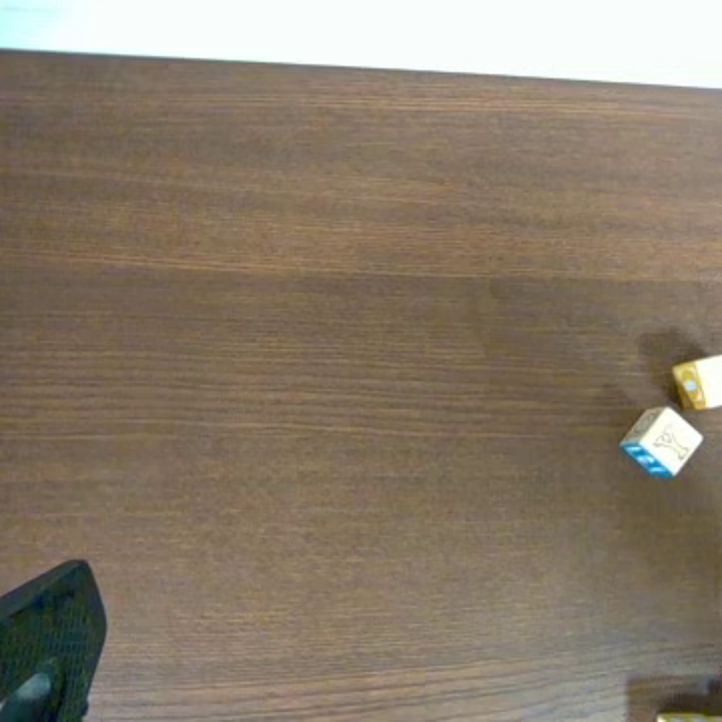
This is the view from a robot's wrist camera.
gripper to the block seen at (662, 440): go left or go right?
right

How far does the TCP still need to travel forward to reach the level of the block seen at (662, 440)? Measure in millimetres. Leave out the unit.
262

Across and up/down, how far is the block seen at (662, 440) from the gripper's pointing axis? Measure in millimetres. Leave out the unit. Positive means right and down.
(143, 143)

